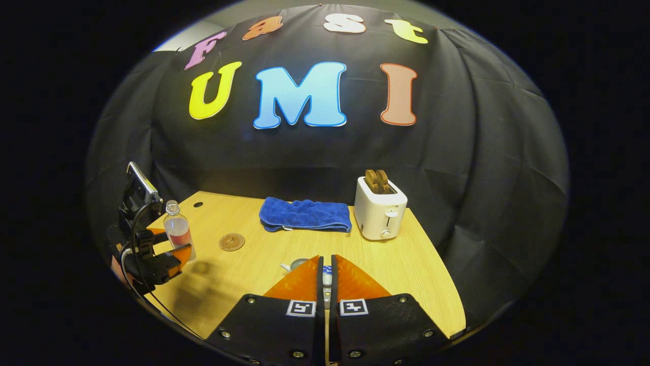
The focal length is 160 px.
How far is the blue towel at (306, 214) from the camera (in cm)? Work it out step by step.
Actual size: about 33.1 cm
Edges: (259, 214), (349, 215)
Size in the image = sqrt((349 - 259)^2 + (215 - 214)^2) = 90 px
Distance = focal length * actual size / size in the image = 160 * 33.1 / 90 = 58.8 cm
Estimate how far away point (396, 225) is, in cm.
45.1
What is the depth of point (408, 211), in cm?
64.6
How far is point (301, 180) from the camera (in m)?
0.67
